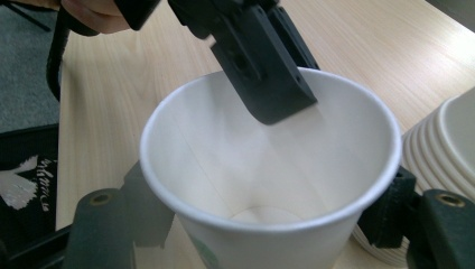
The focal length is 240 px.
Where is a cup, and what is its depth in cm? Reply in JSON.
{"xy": [269, 146], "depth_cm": 9.8}
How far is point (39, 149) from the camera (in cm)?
32.7
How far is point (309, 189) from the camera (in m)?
0.10
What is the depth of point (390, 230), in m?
0.07
